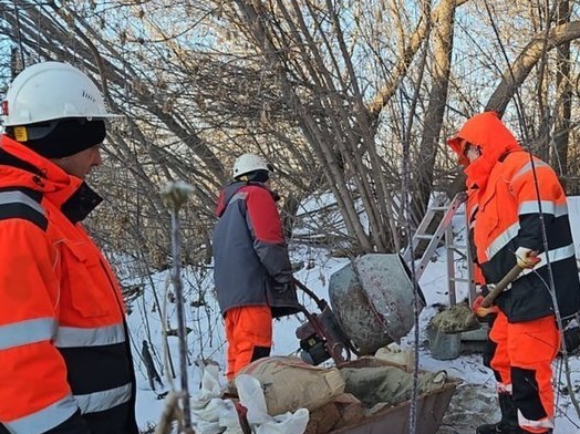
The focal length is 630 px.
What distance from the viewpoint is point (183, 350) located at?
711 millimetres

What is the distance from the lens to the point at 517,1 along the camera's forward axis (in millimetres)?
8105

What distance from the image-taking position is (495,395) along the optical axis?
5.11 metres

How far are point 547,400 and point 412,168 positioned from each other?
15.1ft

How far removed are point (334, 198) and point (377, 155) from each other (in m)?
1.14

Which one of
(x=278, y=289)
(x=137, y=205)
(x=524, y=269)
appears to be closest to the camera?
(x=524, y=269)

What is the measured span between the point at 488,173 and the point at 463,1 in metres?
4.43

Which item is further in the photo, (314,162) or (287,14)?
(314,162)

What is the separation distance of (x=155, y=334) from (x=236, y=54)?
10.8ft

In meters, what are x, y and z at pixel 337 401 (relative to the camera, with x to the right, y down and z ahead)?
(0.26, 1.02, 3.49)

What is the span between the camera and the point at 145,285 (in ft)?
23.6

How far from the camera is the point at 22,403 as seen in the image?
1782 mm

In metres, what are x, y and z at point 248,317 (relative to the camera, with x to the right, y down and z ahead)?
(-0.31, 0.75, 4.71)

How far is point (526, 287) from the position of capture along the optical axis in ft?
11.9

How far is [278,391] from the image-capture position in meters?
3.17

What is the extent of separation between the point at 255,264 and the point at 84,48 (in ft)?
11.4

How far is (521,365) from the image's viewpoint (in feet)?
11.8

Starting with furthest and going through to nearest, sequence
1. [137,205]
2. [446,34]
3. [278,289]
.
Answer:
[446,34], [137,205], [278,289]

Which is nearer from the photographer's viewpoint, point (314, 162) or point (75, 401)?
point (75, 401)

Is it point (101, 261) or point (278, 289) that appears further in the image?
point (278, 289)

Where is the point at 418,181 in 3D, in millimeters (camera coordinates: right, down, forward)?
(1610, -448, 8055)

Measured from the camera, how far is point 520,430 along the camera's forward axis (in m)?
4.21

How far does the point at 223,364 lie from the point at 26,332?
4906 mm
